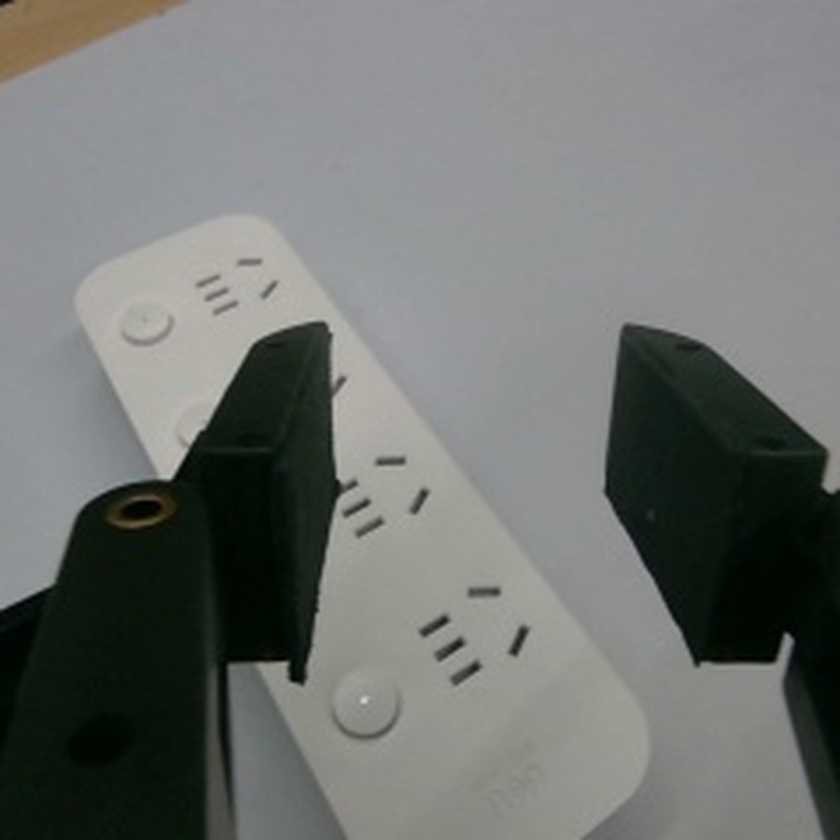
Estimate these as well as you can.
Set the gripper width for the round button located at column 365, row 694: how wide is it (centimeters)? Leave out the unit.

1.4

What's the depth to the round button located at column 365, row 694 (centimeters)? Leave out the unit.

16.5

